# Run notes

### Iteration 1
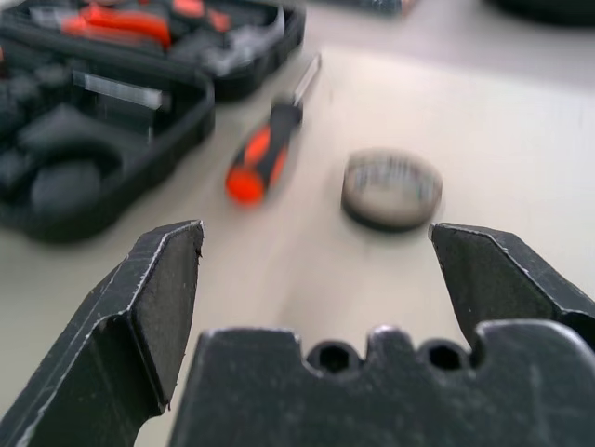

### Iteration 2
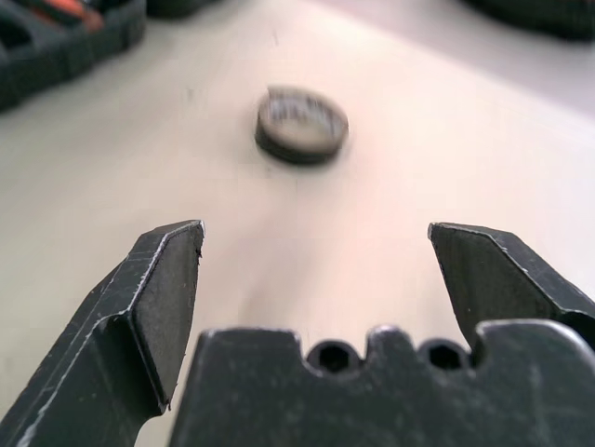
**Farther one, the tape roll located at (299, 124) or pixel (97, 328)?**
Probably the tape roll located at (299, 124).

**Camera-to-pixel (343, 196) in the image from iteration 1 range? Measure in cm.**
About 19.2 cm from the camera.

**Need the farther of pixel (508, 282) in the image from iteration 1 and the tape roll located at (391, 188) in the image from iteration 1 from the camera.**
That's the tape roll located at (391, 188) in the image from iteration 1.

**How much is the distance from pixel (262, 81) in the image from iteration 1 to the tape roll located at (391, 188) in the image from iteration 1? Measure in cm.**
It comes to 13.9 cm.

